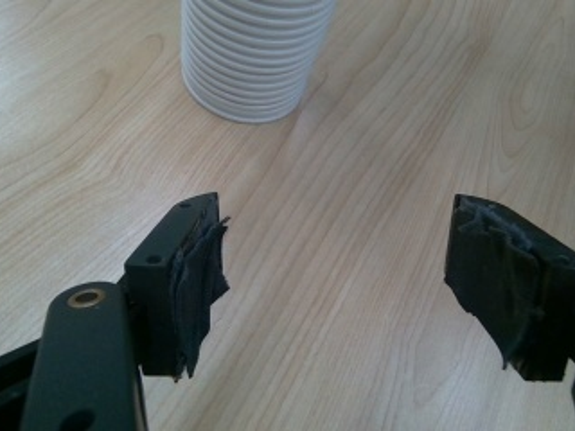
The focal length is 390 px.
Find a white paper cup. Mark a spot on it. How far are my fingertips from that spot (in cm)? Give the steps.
Where the fingertips would meet: at (331, 222), depth: about 11.2 cm
White paper cup: at (252, 40), depth: about 17.0 cm
Ahead = object depth - fingertip depth = 17.0 - 11.2 = 5.8 cm
Right of the fingertips: about -2.9 cm
Down from the fingertips: about -7.9 cm
Straight-line distance = sqrt(ahead^2 + right^2 + down^2) = sqrt(5.8^2 + (-2.9)^2 + (-7.9)^2) = 10.2 cm
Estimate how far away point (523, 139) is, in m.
0.27
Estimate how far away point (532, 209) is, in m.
0.24
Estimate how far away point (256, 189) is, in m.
0.20
